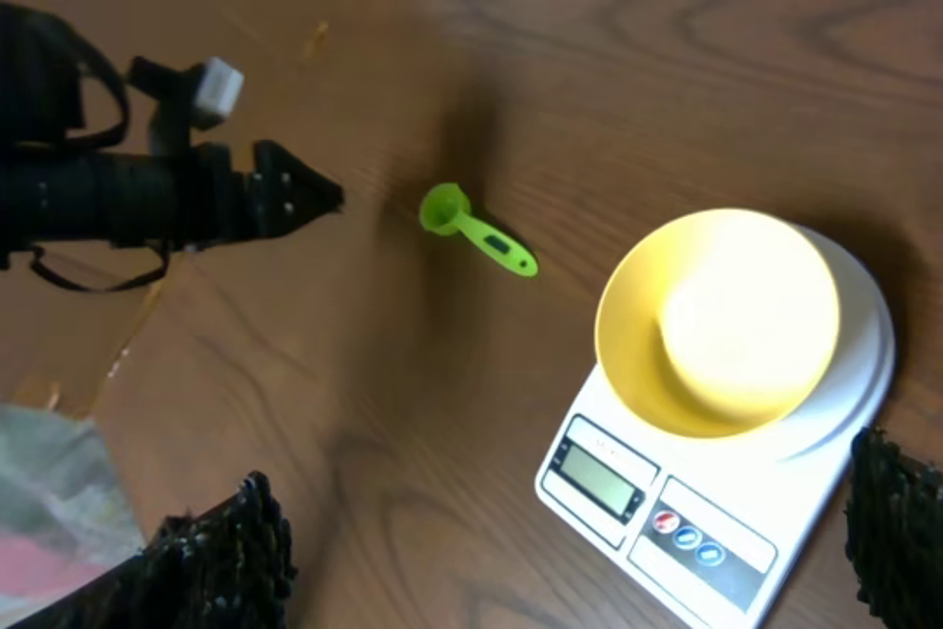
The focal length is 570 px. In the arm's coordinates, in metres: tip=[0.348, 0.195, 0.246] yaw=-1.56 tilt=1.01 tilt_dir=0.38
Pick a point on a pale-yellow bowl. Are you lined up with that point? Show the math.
Pale-yellow bowl: at (716, 324)
Where the gripper would land if lowered straight down: (786, 578)
Offset right in the image ~ -0.010 m
Offset up in the image ~ 0.128 m
Image right, in the arm's axes = (cos(yaw), sin(yaw)) = (cos(-1.56), sin(-1.56)) = (0.011, -1.000)
Image up, in the arm's axes = (-sin(yaw), cos(yaw)) = (1.000, 0.011)
Move = offset right * image right + offset up * image up = -0.010 * (0.011, -1.000) + 0.128 * (1.000, 0.011) = (0.128, 0.011) m
Target = tip + move = (0.348, 0.195) + (0.128, 0.011) = (0.476, 0.206) m
Length of the move = sqrt(0.128**2 + 0.011**2) = 0.128 m
Lined up (within 0.02 m)? 0.128 >= 0.02, so no
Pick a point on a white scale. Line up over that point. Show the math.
White scale: at (697, 509)
Where the gripper would land if lowered straight down: (786, 578)
Offset right in the image ~ -0.040 m
Offset up in the image ~ 0.035 m
Image right, in the arm's axes = (cos(yaw), sin(yaw)) = (cos(-1.56), sin(-1.56)) = (0.011, -1.000)
Image up, in the arm's axes = (-sin(yaw), cos(yaw)) = (1.000, 0.011)
Move = offset right * image right + offset up * image up = -0.040 * (0.011, -1.000) + 0.035 * (1.000, 0.011) = (0.035, 0.040) m
Target = tip + move = (0.348, 0.195) + (0.035, 0.040) = (0.383, 0.235) m
Length of the move = sqrt(0.035**2 + 0.040**2) = 0.053 m
Lined up to begin with (within 0.02 m)? 0.053 >= 0.02, so no
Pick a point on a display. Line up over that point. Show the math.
Display: at (580, 469)
Where the gripper would land if lowered straight down: (786, 578)
Offset right in the image ~ -0.111 m
Offset up in the image ~ 0.065 m
Image right, in the arm's axes = (cos(yaw), sin(yaw)) = (cos(-1.56), sin(-1.56)) = (0.011, -1.000)
Image up, in the arm's axes = (-sin(yaw), cos(yaw)) = (1.000, 0.011)
Move = offset right * image right + offset up * image up = -0.111 * (0.011, -1.000) + 0.065 * (1.000, 0.011) = (0.064, 0.112) m
Target = tip + move = (0.348, 0.195) + (0.064, 0.112) = (0.412, 0.307) m
Length of the move = sqrt(0.064**2 + 0.112**2) = 0.129 m
Lined up to begin with (within 0.02 m)? 0.129 >= 0.02, so no
